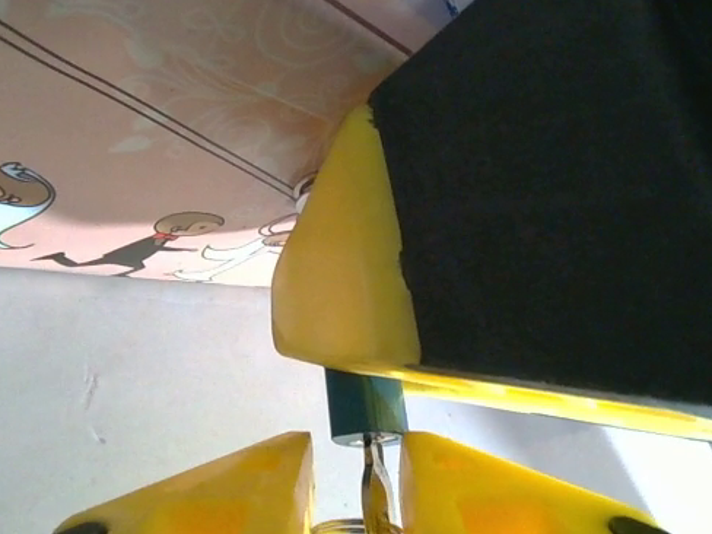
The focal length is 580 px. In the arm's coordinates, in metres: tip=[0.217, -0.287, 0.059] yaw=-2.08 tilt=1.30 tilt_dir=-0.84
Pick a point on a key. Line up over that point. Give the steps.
Key: at (375, 479)
Going straight down, the gripper lands at: (356, 460)
Offset right in the image ≈ 0.001 m
Offset up in the image ≈ -0.004 m
Image right, in the arm's axes = (cos(yaw), sin(yaw)) = (cos(-2.08), sin(-2.08)) = (-0.487, -0.873)
Image up, in the arm's axes = (-sin(yaw), cos(yaw)) = (0.873, -0.487)
Move = offset right × image right + offset up × image up = 0.001 × (-0.487, -0.873) + (-0.004) × (0.873, -0.487) = (-0.004, 0.001) m
New position = tip + move = (0.217, -0.287) + (-0.004, 0.001) = (0.213, -0.286) m
Distance to move = √((-0.004)² + 0.001²) = 0.004 m
Already lined up (within 0.02 m)? 0.004 < 0.02, so yes
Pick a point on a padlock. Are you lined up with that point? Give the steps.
Padlock: at (366, 412)
Going straight down, the gripper lands at: (356, 460)
Offset right in the image ≈ -0.008 m
Offset up in the image ≈ 0.002 m
Image right, in the arm's axes = (cos(yaw), sin(yaw)) = (cos(-2.08), sin(-2.08)) = (-0.487, -0.873)
Image up, in the arm's axes = (-sin(yaw), cos(yaw)) = (0.873, -0.487)
Move = offset right × image right + offset up × image up = -0.008 × (-0.487, -0.873) + 0.002 × (0.873, -0.487) = (0.006, 0.006) m
New position = tip + move = (0.217, -0.287) + (0.006, 0.006) = (0.223, -0.281) m
Distance to move = √(0.006² + 0.006²) = 0.008 m
Lined up (within 0.02 m)? 0.008 < 0.02, so yes
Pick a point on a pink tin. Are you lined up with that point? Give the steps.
Pink tin: at (54, 88)
Going straight down, the gripper lands at: (356, 460)
Offset right in the image ≈ -0.064 m
Offset up in the image ≈ 0.026 m
Image right, in the arm's axes = (cos(yaw), sin(yaw)) = (cos(-2.08), sin(-2.08)) = (-0.487, -0.873)
Image up, in the arm's axes = (-sin(yaw), cos(yaw)) = (0.873, -0.487)
Move = offset right × image right + offset up × image up = -0.064 × (-0.487, -0.873) + 0.026 × (0.873, -0.487) = (0.054, 0.043) m
New position = tip + move = (0.217, -0.287) + (0.054, 0.043) = (0.271, -0.244) m
Distance to move = √(0.054² + 0.043²) = 0.069 m
Lined up (within 0.02 m)? 0.069 ≥ 0.02, so no
